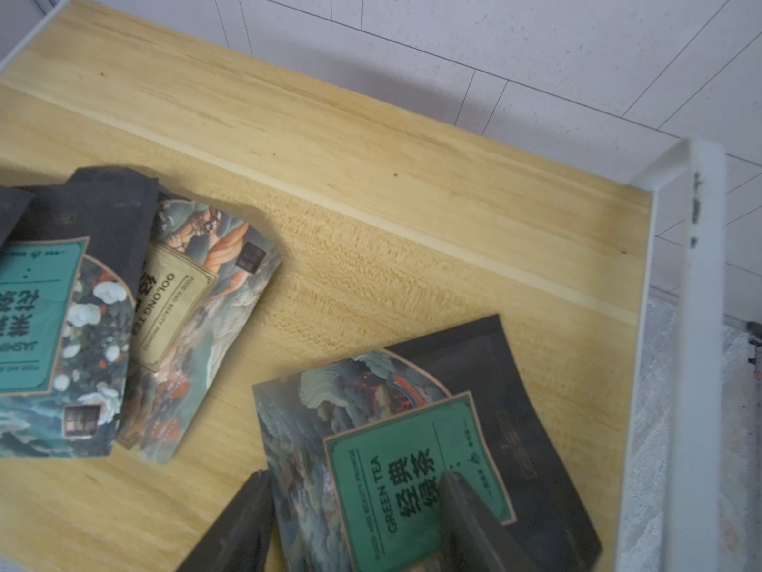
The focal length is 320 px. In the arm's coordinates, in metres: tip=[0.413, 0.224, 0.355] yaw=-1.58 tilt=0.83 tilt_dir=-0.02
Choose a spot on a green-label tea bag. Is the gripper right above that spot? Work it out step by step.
Green-label tea bag: at (406, 445)
Going straight down, the gripper lands at: (356, 486)
Gap right in the picture ≈ 0.015 m
Gap up in the picture ≈ 0.010 m
Picture right, in the arm's axes = (cos(yaw), sin(yaw)) = (cos(-1.58), sin(-1.58)) = (-0.009, -1.000)
Picture up, in the arm's axes = (-sin(yaw), cos(yaw)) = (1.000, -0.009)
Move = gap right × picture right + gap up × picture up = 0.015 × (-0.009, -1.000) + 0.010 × (1.000, -0.009) = (0.010, -0.015) m
New position = tip + move = (0.413, 0.224) + (0.010, -0.015) = (0.423, 0.209) m
Distance to move = √(0.010² + (-0.015)²) = 0.018 m
Lined up (within 0.02 m)? 0.018 < 0.02, so yes
